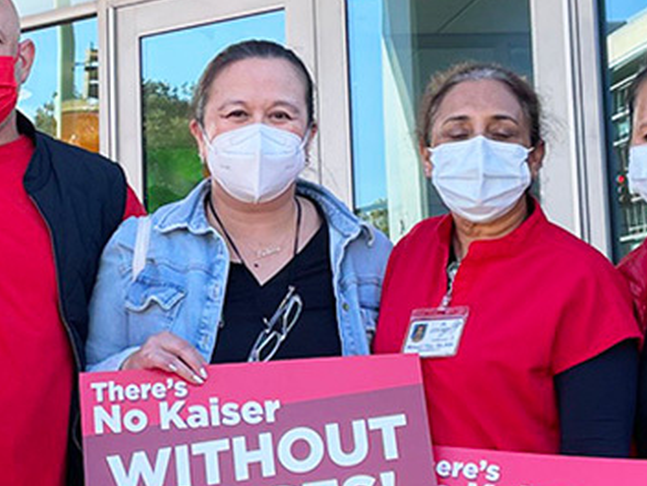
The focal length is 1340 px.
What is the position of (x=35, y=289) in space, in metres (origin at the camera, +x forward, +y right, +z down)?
(2.43, -0.53, 0.09)

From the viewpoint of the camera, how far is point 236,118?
2517mm

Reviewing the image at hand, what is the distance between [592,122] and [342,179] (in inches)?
43.3

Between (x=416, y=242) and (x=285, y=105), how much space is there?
1.28 ft

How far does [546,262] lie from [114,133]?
460 cm

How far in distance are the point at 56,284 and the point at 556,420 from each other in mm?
923

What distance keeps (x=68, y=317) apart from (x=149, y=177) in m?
4.35

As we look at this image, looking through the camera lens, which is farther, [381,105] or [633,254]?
[381,105]

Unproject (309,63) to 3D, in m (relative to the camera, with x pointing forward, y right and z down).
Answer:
(6.19, -0.07, -0.81)

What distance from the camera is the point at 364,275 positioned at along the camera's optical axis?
8.52 ft

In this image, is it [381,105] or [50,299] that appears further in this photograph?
[381,105]

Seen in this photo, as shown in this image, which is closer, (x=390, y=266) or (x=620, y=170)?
(x=390, y=266)

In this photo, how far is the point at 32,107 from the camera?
7.17 m

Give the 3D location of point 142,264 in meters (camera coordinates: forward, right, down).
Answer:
(2.47, -0.33, 0.04)

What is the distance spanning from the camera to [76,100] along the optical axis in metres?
7.02

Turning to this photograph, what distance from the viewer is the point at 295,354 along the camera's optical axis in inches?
97.4

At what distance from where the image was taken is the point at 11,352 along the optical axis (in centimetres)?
236

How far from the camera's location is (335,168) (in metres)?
6.18

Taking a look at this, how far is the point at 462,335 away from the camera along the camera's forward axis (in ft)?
8.09

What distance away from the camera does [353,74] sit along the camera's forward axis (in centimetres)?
617

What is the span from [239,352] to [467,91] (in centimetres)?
65
